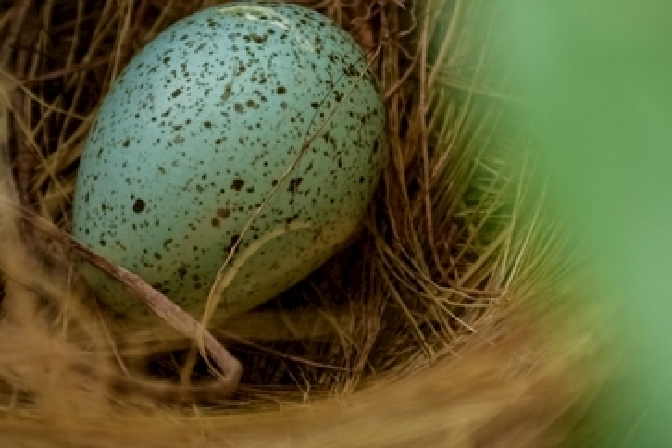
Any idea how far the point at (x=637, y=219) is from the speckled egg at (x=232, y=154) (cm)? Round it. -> 3
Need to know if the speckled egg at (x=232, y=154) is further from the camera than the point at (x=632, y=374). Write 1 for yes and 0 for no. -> 1
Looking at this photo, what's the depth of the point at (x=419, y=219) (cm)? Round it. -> 12
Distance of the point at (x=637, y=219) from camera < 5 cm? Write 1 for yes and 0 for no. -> 0
